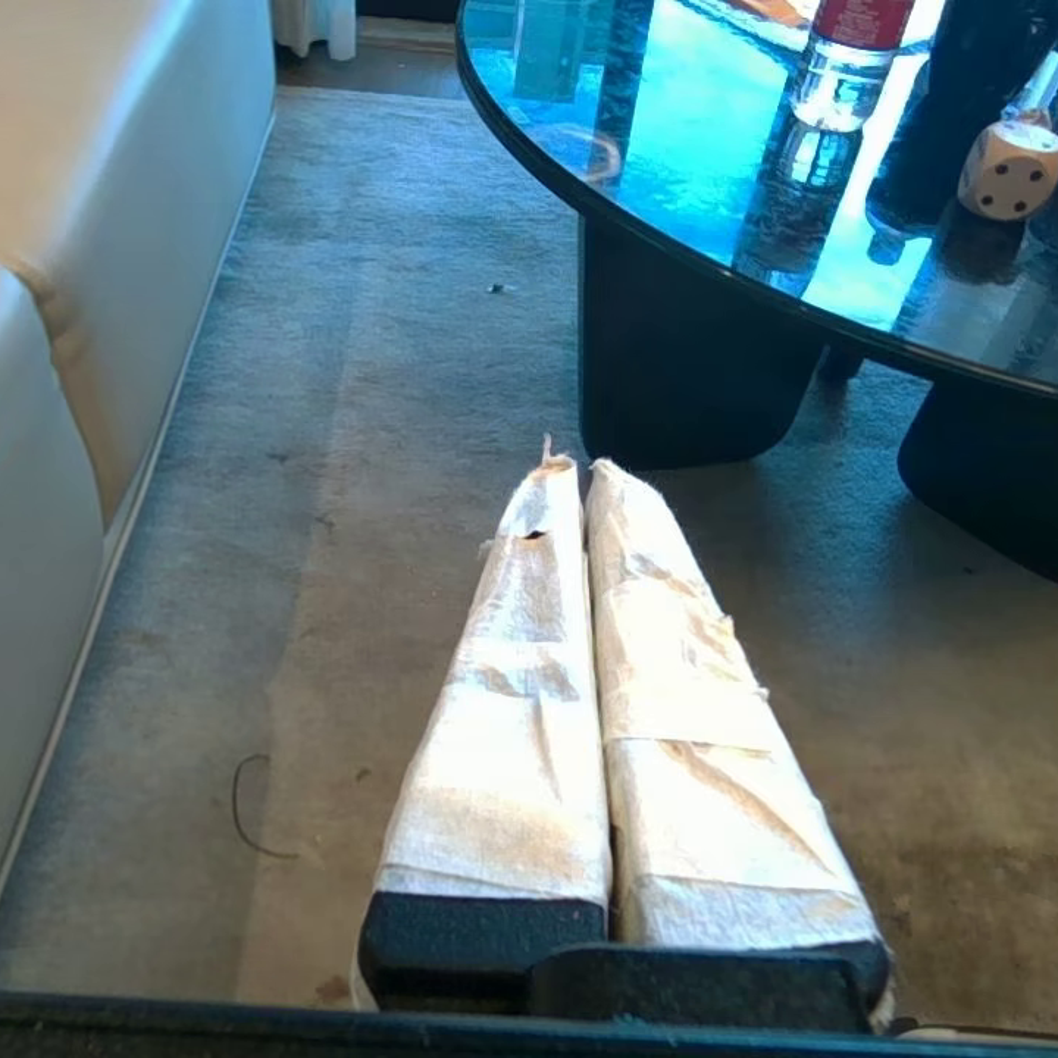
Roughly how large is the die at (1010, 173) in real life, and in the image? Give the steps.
Actual size ≈ 6.3 cm
Opposite edges: (994, 219), (1029, 124)
Size in pixels = sqrt((1029 - 994)^2 + (219 - 124)^2) = 101 px
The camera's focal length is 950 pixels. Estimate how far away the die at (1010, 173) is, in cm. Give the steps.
Distance from the camera = focal length * actual size / size in pixels = 950 * 6.3 / 101 = 59.3 cm
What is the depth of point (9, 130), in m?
0.63
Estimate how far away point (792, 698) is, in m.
0.88
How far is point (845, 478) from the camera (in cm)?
109.3
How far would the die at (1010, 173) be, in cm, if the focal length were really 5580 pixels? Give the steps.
Distance from the camera = focal length * actual size / size in pixels = 5580 * 6.3 / 101 = 348.1 cm
